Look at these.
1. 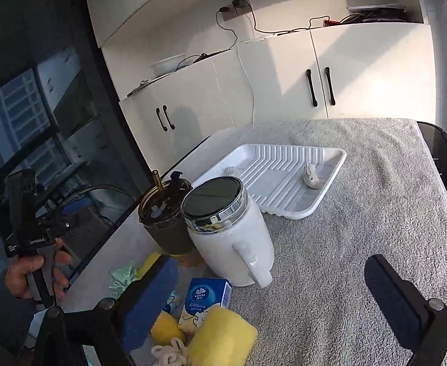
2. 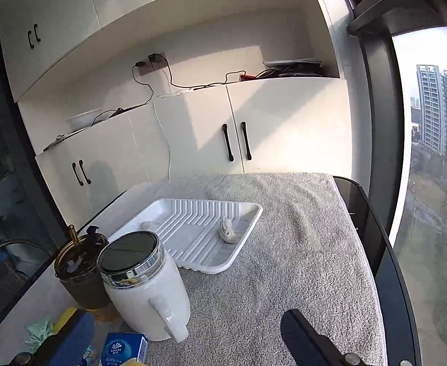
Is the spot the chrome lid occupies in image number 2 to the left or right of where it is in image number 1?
left
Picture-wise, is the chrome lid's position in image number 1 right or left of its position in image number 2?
right
